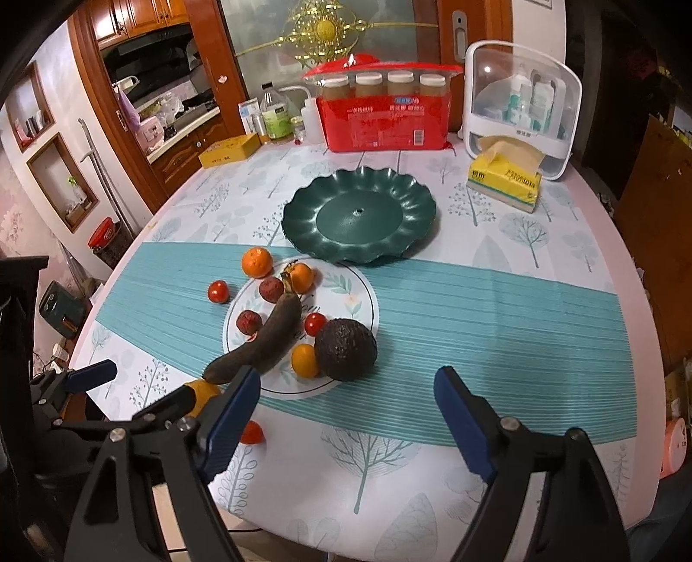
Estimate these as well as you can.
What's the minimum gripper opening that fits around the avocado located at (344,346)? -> roughly 5.8 cm
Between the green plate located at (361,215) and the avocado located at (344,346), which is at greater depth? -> the green plate
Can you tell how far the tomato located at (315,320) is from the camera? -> roughly 28.6 cm
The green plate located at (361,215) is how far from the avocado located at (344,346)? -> roughly 24.1 cm
